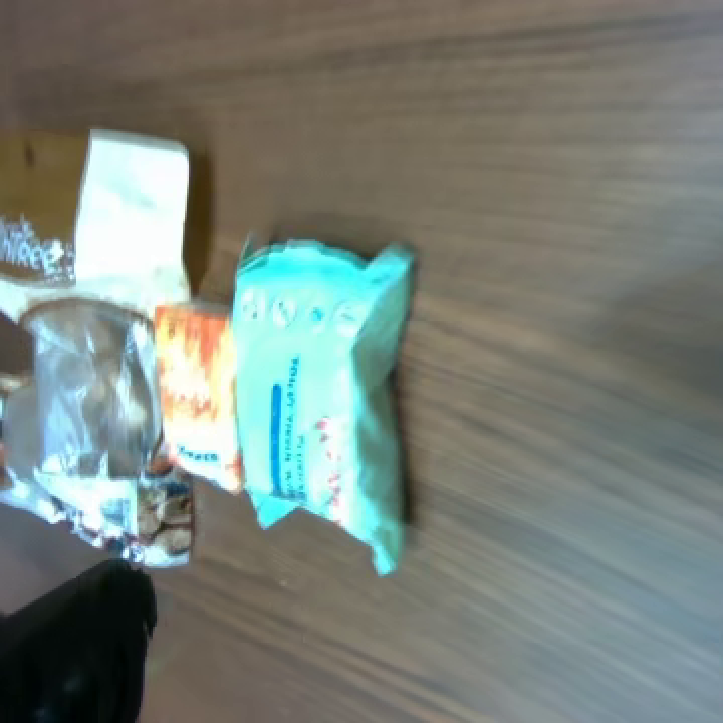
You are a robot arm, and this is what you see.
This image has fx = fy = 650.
* **the pale green packet @ (322, 300) range from camera (inches):** 9.1
* **the pale green packet @ (322, 300) offset left or right (inches):** left 1.9
